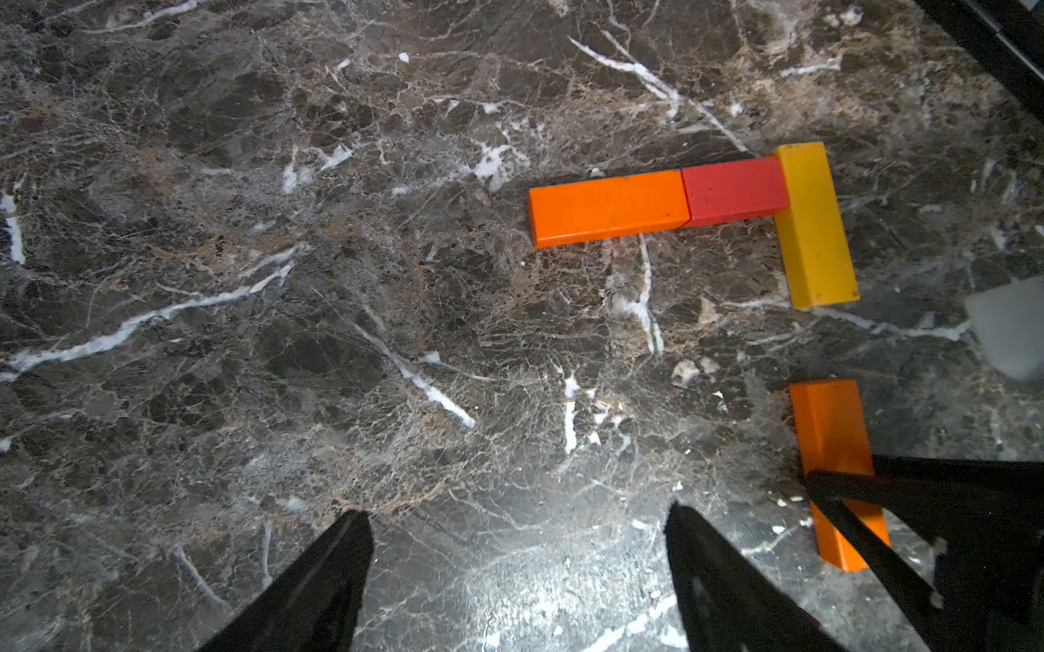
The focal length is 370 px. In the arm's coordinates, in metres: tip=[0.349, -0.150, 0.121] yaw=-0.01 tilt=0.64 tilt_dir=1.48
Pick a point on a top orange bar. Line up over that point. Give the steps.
Top orange bar: pixel (606, 207)
Going straight down, the gripper lands at: (501, 450)
Offset right in the picture ~ 0.058 m
Offset up in the picture ~ 0.125 m
Picture right, in the arm's axes = (cos(yaw), sin(yaw)) = (cos(-0.01), sin(-0.01)) = (1.000, -0.010)
Picture up, in the arm's axes = (-sin(yaw), cos(yaw)) = (0.010, 1.000)
Move = offset right * picture right + offset up * picture up = 0.058 * (1.000, -0.010) + 0.125 * (0.010, 1.000) = (0.059, 0.124) m
New position = tip + move = (0.349, -0.150) + (0.059, 0.124) = (0.408, -0.026) m
Distance to move = sqrt(0.059**2 + 0.124**2) = 0.137 m
Lined up before moving (within 0.02 m)? 0.137 >= 0.02, so no
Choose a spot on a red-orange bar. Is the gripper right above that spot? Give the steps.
Red-orange bar: pixel (735, 192)
Going straight down, the gripper lands at: (501, 450)
Offset right in the picture ~ 0.134 m
Offset up in the picture ~ 0.134 m
Picture right, in the arm's axes = (cos(yaw), sin(yaw)) = (cos(-0.01), sin(-0.01)) = (1.000, -0.010)
Picture up, in the arm's axes = (-sin(yaw), cos(yaw)) = (0.010, 1.000)
Move = offset right * picture right + offset up * picture up = 0.134 * (1.000, -0.010) + 0.134 * (0.010, 1.000) = (0.135, 0.133) m
New position = tip + move = (0.349, -0.150) + (0.135, 0.133) = (0.484, -0.017) m
Distance to move = sqrt(0.135**2 + 0.133**2) = 0.190 m
Lined up (within 0.02 m)? 0.190 >= 0.02, so no
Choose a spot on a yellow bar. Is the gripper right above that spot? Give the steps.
Yellow bar: pixel (813, 225)
Going straight down, the gripper lands at: (501, 450)
Offset right in the picture ~ 0.179 m
Offset up in the picture ~ 0.117 m
Picture right, in the arm's axes = (cos(yaw), sin(yaw)) = (cos(-0.01), sin(-0.01)) = (1.000, -0.010)
Picture up, in the arm's axes = (-sin(yaw), cos(yaw)) = (0.010, 1.000)
Move = offset right * picture right + offset up * picture up = 0.179 * (1.000, -0.010) + 0.117 * (0.010, 1.000) = (0.180, 0.115) m
New position = tip + move = (0.349, -0.150) + (0.180, 0.115) = (0.529, -0.035) m
Distance to move = sqrt(0.180**2 + 0.115**2) = 0.214 m
Lined up (within 0.02 m)? 0.214 >= 0.02, so no
